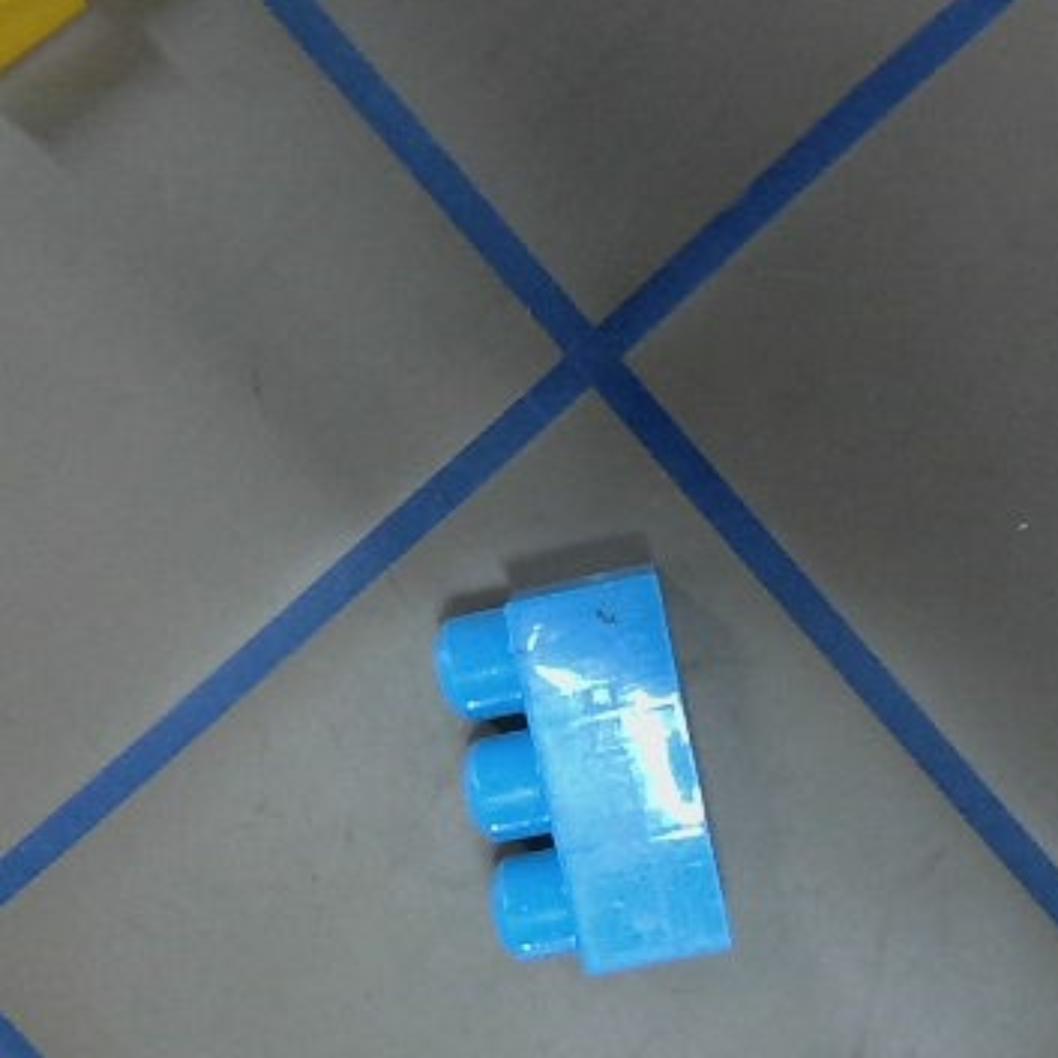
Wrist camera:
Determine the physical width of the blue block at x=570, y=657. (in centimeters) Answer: 5.7
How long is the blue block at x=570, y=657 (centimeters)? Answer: 9.3
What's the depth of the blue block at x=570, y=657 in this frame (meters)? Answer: 0.328
